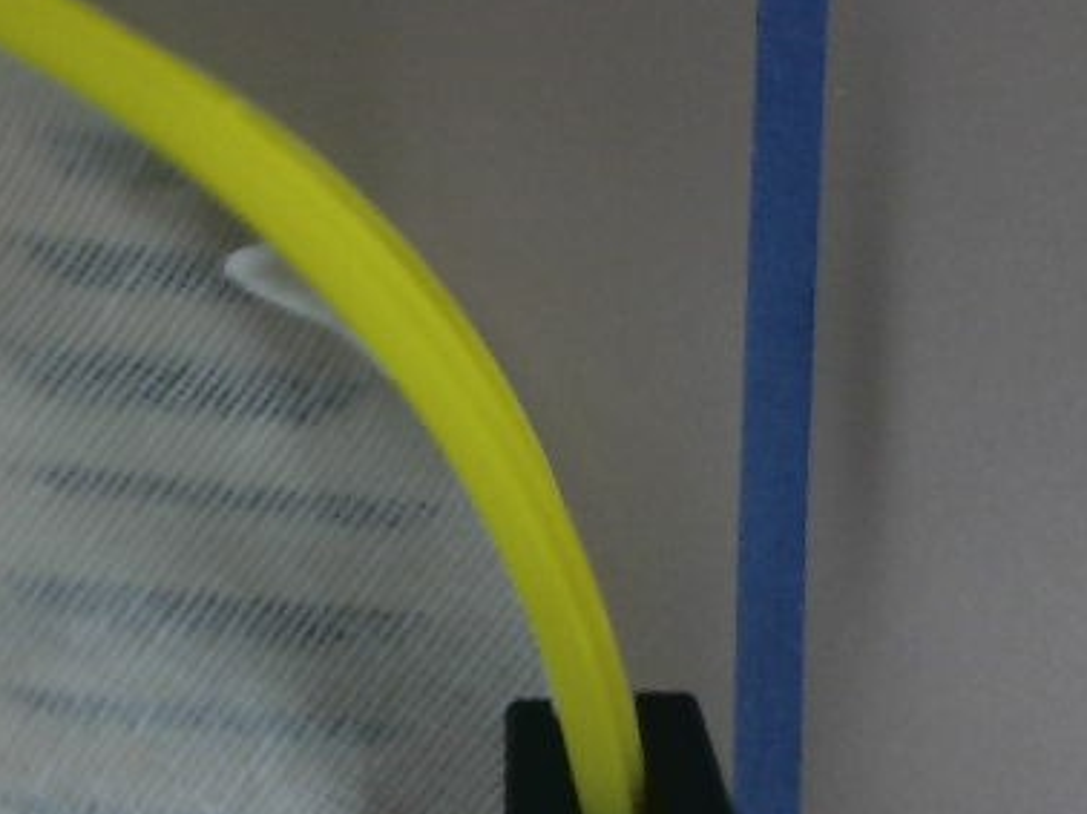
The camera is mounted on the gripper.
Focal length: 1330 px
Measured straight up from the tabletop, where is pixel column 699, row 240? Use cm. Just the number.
0.0
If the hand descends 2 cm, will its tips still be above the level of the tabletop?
yes
